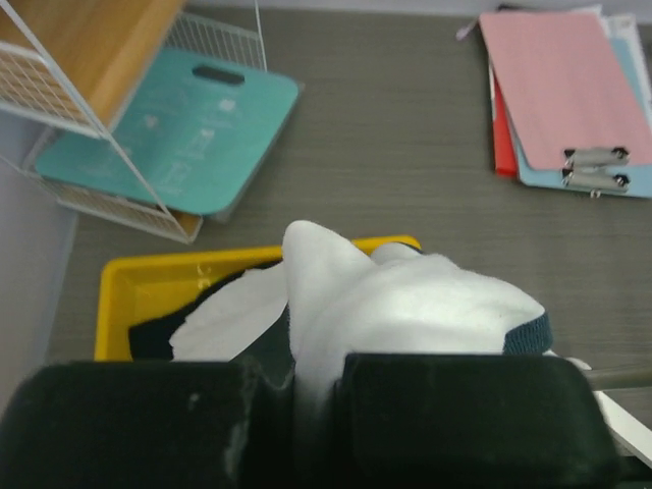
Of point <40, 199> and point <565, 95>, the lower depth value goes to point <40, 199>.
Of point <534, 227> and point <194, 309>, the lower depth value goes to point <194, 309>.
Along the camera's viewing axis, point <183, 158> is 49.9 cm out.
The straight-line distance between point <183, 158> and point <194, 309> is 18.8 cm.
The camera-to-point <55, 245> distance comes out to 52.0 cm.
